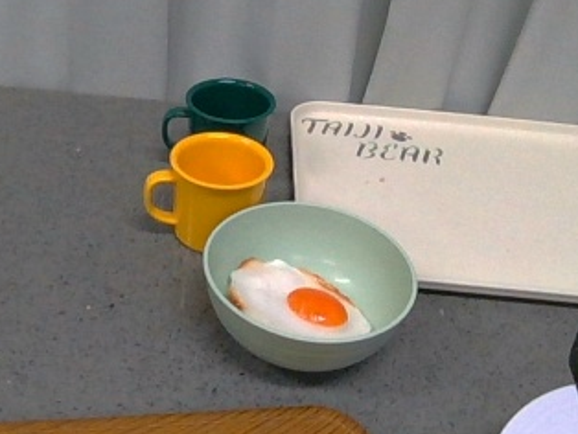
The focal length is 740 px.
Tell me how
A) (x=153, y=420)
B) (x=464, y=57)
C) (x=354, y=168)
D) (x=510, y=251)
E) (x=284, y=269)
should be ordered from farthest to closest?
(x=464, y=57) → (x=354, y=168) → (x=510, y=251) → (x=284, y=269) → (x=153, y=420)

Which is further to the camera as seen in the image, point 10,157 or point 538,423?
point 10,157

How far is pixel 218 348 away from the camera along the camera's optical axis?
1.573 ft

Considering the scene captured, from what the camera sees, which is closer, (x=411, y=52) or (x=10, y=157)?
(x=10, y=157)

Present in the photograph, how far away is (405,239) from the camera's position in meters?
0.606

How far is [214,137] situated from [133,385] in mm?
214

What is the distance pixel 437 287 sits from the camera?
1.832ft

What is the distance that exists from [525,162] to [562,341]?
0.804 feet

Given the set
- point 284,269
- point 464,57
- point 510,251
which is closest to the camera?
point 284,269

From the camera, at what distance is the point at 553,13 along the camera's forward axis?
708 millimetres

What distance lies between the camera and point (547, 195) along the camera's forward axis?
691 mm

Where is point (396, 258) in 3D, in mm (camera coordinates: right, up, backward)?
(69, -27, -498)

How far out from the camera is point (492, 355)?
20.27 inches

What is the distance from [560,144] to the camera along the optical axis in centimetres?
77.5

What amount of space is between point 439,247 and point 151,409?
28.0cm

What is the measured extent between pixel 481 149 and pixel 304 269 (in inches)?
11.78

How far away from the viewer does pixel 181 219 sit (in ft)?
1.815

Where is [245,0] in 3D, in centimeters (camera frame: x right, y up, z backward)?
(-4.2, 20.9, -70.4)

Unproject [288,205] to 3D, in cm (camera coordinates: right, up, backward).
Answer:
(-0.2, 0.9, -52.7)

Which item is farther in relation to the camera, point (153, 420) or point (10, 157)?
point (10, 157)

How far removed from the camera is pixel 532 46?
0.730 metres

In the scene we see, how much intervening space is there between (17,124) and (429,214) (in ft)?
1.296

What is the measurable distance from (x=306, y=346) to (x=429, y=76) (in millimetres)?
414
